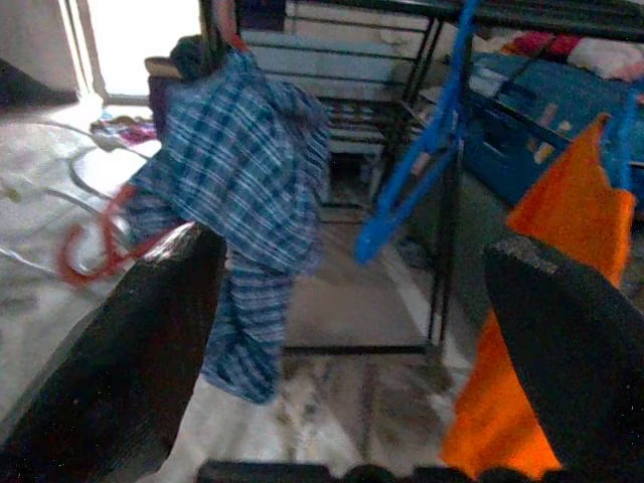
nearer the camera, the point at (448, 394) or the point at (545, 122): the point at (545, 122)
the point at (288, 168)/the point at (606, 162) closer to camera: the point at (288, 168)
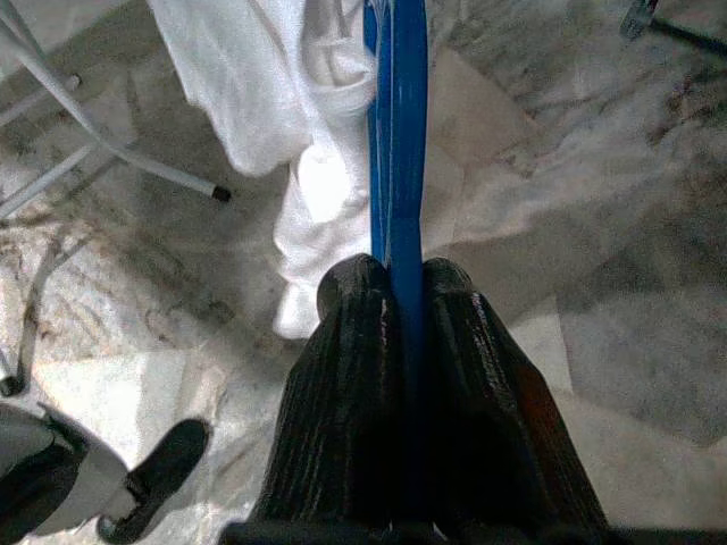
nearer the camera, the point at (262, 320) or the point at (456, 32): the point at (262, 320)
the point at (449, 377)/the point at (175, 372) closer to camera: the point at (449, 377)
